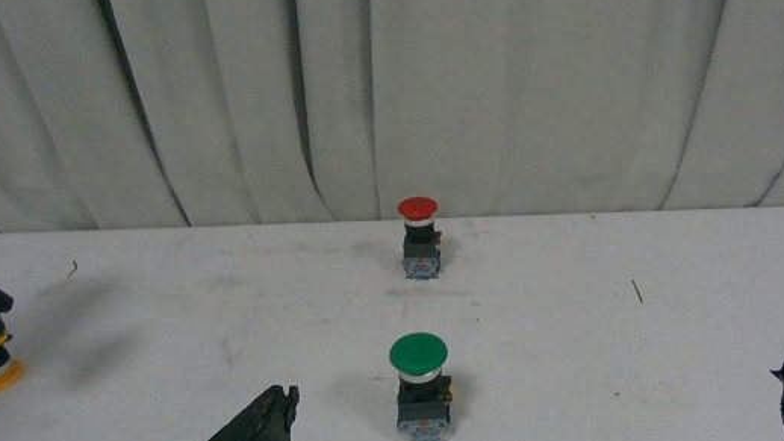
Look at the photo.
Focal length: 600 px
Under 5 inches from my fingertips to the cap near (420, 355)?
no
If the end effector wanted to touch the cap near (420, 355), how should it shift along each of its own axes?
1.5 inches to the left, then 7.5 inches down, then 9.4 inches forward
